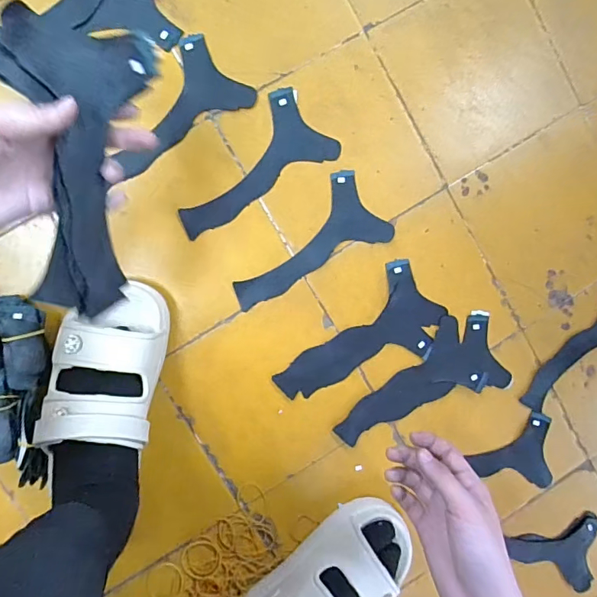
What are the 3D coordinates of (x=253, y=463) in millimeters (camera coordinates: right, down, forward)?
(-52, 193, 531)

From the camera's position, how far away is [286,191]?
51.5 cm

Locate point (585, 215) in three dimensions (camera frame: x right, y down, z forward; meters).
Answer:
(0.346, -0.100, 0.550)

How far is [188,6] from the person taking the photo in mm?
484

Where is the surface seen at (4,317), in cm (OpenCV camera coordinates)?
(-29.7, 1.9, 46.1)

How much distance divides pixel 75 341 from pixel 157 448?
0.16m

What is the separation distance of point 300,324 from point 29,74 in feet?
1.11

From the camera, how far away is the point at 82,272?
33.8cm

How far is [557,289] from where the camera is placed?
1.845 ft

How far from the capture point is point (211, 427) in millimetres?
519

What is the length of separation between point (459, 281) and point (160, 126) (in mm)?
383

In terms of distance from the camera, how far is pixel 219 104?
497 mm

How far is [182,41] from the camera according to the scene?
48.4 centimetres

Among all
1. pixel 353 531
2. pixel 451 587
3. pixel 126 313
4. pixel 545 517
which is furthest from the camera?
pixel 545 517

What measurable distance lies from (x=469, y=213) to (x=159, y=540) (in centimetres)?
52.3

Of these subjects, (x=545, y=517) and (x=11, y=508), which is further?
(x=545, y=517)

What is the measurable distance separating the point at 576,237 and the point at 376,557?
1.444 ft

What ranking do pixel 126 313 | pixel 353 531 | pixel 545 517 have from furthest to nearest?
pixel 545 517, pixel 353 531, pixel 126 313

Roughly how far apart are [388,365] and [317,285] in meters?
0.13

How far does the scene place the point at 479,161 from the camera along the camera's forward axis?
21.28 inches

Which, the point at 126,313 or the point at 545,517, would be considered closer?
the point at 126,313

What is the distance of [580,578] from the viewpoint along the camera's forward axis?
0.59 meters

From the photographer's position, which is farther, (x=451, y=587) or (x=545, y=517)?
(x=545, y=517)
